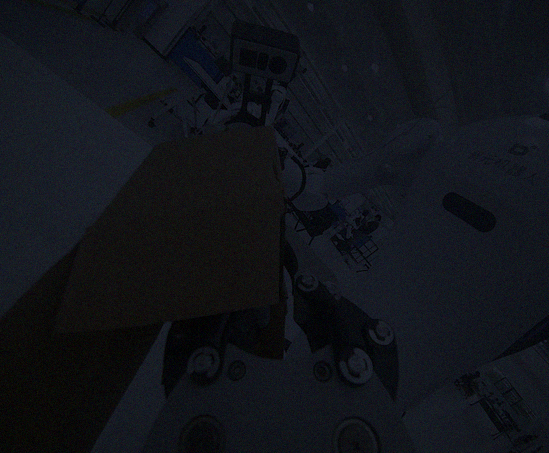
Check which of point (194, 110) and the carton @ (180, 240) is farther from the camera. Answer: That would be point (194, 110).
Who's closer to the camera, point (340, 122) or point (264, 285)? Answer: point (264, 285)
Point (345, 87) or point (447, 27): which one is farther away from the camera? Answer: Point (345, 87) is more distant.
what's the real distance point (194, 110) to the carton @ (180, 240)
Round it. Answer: Estimated: 12 ft.
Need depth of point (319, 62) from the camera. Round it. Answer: Its depth is about 17 ft.
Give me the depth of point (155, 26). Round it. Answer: It's 13 ft away.
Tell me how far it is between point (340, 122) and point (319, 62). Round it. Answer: approx 5 ft
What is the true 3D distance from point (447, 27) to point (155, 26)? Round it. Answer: The distance is about 18 ft.
